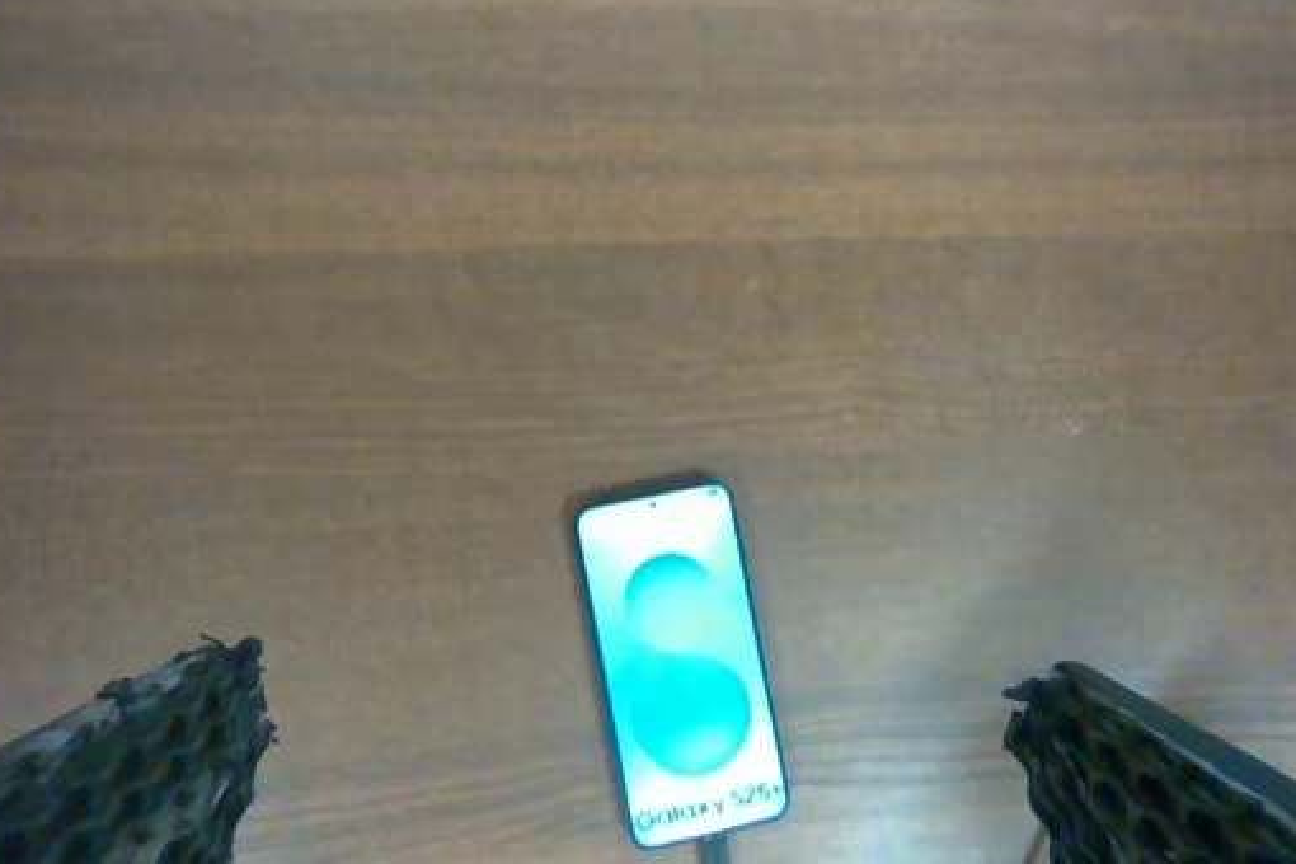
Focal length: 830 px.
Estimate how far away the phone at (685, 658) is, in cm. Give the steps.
True size ≈ 7.4 cm
Opposite edges: (602, 674), (759, 645)
Apparent size = √((759 − 602)² + (674 − 645)²) = 160 px
Depth = focal length × true size ÷ apparent size = 830 × 7.4 ÷ 160 = 38.4 cm
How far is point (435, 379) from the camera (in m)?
0.386
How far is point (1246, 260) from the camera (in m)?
0.450
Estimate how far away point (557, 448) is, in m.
0.391
